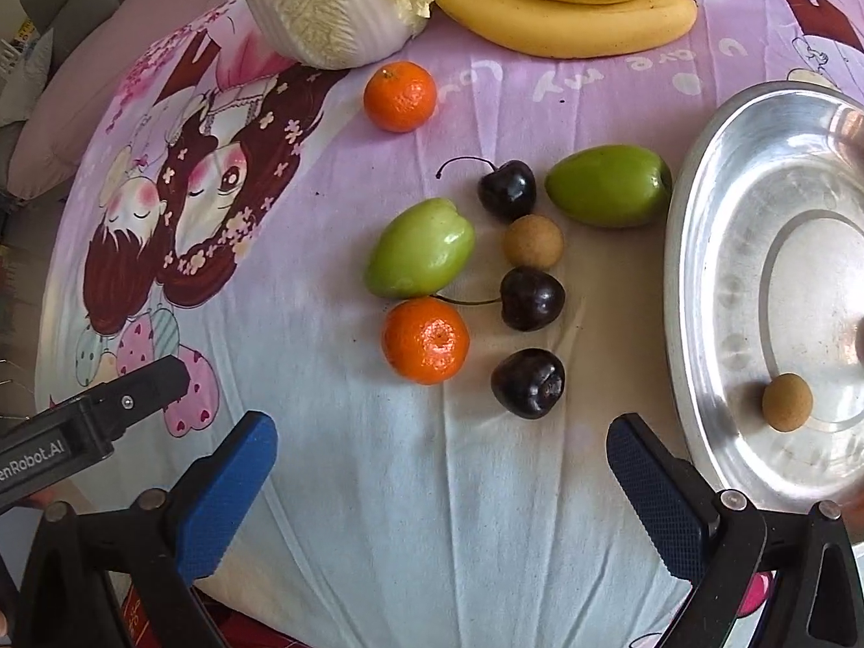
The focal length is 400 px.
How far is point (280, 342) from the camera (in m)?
0.211
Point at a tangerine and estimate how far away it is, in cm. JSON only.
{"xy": [425, 339], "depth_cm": 16.3}
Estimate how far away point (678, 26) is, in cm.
16.9
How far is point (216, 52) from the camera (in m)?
0.305
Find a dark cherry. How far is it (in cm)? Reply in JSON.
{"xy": [530, 377], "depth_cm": 15.2}
